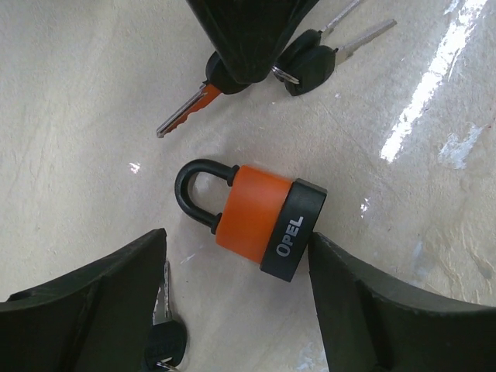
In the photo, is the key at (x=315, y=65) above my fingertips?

yes

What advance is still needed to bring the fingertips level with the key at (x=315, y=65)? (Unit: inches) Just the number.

1.6

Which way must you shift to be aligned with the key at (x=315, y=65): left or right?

right

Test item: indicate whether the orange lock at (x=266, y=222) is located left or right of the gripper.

right

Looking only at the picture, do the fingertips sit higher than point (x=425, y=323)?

yes

